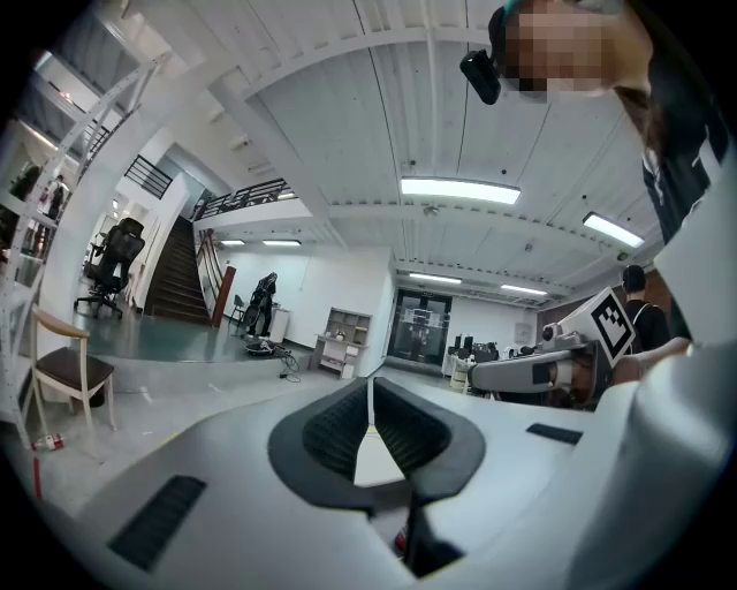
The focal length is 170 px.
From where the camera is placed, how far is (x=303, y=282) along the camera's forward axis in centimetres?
403.4

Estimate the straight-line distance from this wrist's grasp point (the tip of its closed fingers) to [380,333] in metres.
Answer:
4.102

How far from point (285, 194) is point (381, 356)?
5.024 m

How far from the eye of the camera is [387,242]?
365.2cm

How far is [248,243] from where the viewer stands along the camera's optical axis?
4.878 metres

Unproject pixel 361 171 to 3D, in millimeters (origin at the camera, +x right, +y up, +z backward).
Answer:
(-107, 1592, -1983)

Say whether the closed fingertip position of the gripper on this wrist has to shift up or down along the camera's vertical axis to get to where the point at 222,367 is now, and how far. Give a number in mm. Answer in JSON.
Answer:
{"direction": "down", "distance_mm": 745}

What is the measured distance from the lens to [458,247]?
10.371 ft

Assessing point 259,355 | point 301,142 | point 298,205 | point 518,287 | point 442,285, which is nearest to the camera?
point 301,142

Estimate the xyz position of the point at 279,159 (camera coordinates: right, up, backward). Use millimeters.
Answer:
(-1096, 1637, -1670)

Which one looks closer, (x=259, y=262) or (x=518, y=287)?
(x=518, y=287)

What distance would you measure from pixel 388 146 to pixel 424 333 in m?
5.059

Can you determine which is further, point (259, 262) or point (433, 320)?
point (433, 320)

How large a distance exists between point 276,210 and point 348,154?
212.6 cm

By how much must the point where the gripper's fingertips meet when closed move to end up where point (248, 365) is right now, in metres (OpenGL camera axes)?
(-1.511, -0.844, -1.706)

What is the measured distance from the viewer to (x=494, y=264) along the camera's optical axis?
3.366 meters

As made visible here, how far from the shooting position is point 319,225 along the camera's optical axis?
347.6cm

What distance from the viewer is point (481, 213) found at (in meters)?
2.140

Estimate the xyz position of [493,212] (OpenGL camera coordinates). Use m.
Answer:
(1.777, 1.164, -2.051)

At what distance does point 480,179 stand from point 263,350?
358.9 centimetres

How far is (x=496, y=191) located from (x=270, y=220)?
383.7 centimetres

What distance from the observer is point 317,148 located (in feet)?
5.586

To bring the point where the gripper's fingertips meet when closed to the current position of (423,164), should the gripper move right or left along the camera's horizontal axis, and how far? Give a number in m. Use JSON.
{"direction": "right", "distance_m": 0.610}

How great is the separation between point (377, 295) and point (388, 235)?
48.87 inches

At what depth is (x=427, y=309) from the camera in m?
5.549

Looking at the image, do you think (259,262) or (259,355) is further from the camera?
(259,262)

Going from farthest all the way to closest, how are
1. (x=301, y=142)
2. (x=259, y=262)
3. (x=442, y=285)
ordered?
1. (x=442, y=285)
2. (x=259, y=262)
3. (x=301, y=142)
